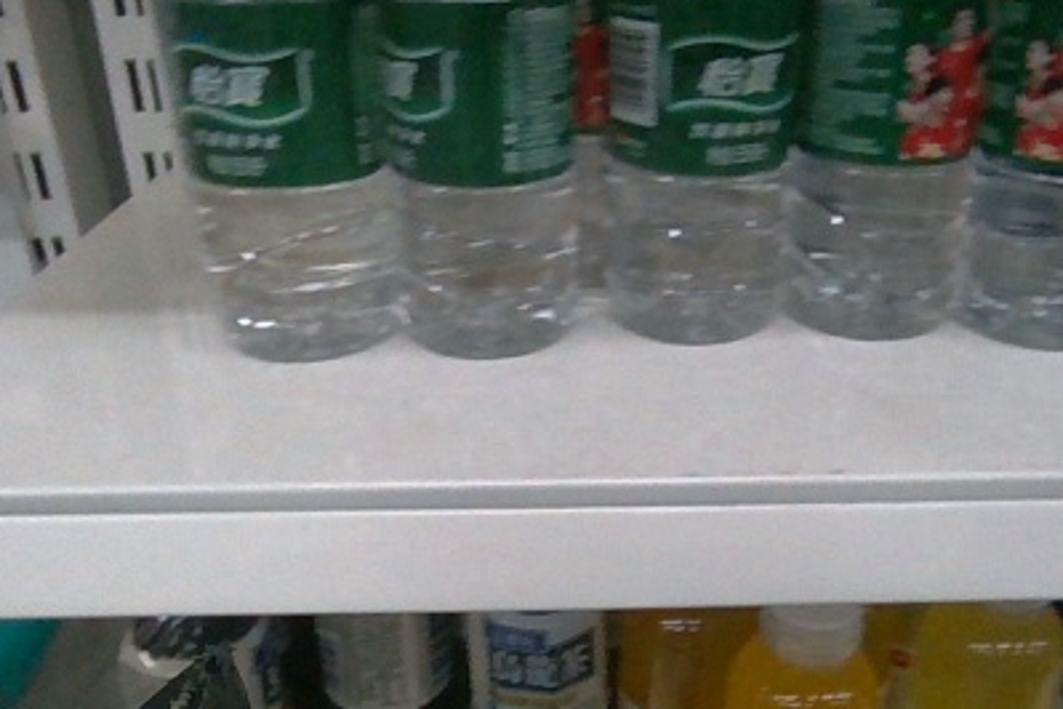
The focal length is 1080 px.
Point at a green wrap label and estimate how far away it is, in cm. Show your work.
Location: (702, 59)
Edge pixels: (612, 79), (796, 82)
Span in the image = sqrt((796 - 612)^2 + (82 - 79)^2) = 184 px
True span ≈ 5.8 cm
Depth = focal length * true span / span in the image = 1080 * 5.8 / 184 = 34.0 cm
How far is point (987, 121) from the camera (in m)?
0.35
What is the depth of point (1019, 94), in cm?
33.6
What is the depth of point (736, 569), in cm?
29.9
